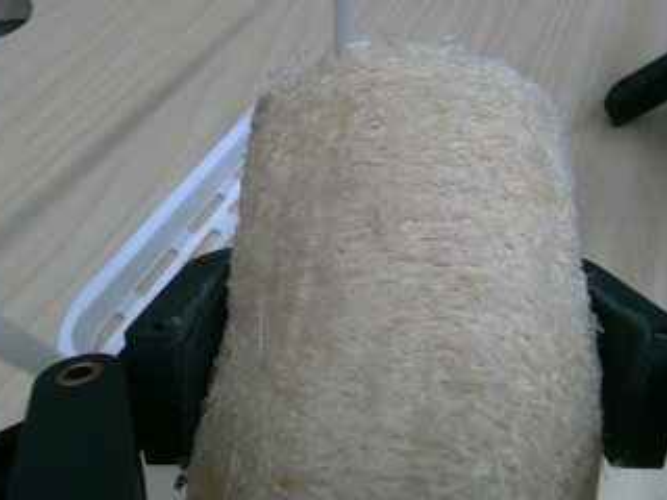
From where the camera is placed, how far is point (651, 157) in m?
0.218

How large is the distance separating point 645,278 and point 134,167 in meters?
0.228

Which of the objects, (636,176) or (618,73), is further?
(618,73)

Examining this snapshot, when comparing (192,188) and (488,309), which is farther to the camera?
(192,188)

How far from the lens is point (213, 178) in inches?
7.74

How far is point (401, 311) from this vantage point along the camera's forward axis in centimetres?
5.6

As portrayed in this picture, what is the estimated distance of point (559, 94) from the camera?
24.0 centimetres

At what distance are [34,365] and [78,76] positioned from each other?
189 mm

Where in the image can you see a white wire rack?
[159,259]

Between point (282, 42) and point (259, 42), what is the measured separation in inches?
0.50

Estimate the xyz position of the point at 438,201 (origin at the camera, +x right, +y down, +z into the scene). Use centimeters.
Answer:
(1.4, -0.7, 6.1)

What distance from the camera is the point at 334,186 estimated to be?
6.4cm

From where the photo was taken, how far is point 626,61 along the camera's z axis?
0.834 feet

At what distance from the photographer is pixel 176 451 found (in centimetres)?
6.9

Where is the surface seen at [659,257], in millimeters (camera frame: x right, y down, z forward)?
(141, 3, 189)

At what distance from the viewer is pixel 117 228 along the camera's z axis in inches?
7.58

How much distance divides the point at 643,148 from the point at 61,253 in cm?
27.3

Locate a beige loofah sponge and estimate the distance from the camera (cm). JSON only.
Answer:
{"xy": [405, 282], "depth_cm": 5.7}

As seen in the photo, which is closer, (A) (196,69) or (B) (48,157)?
(B) (48,157)
